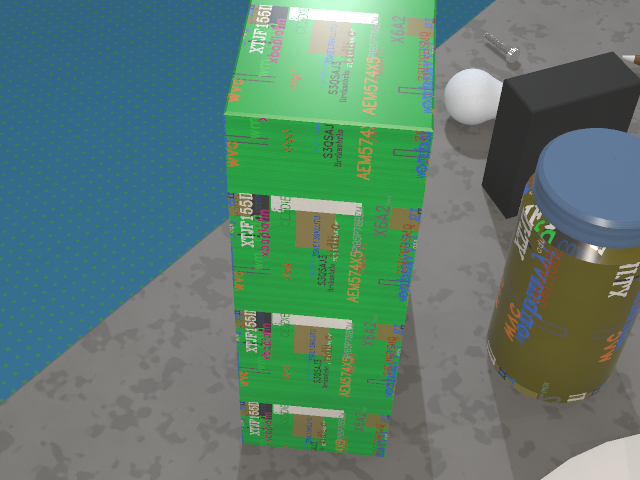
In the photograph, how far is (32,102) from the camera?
1647 millimetres

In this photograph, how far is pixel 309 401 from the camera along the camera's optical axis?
0.416 meters

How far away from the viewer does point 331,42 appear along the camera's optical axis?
12.84 inches

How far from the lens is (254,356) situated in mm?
395

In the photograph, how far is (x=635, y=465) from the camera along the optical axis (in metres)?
0.430

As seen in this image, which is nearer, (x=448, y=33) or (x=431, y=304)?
(x=431, y=304)

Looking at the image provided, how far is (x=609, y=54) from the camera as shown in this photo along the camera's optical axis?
20.43 inches

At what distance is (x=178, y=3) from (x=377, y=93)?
160.7cm

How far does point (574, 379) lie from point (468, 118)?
7.50 inches

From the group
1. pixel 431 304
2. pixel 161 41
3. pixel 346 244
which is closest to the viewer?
pixel 346 244

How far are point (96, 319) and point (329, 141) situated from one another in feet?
3.609

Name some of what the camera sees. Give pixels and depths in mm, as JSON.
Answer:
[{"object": "jar", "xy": [571, 269], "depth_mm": 393}]

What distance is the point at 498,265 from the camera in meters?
0.522

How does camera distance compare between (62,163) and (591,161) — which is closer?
(591,161)

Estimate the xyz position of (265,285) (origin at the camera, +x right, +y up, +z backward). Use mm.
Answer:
(-20, -16, -361)

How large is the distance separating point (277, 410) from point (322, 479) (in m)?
0.040

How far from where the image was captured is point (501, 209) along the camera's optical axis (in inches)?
21.47

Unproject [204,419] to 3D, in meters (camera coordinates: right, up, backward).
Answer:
(-0.053, -0.082, -0.455)
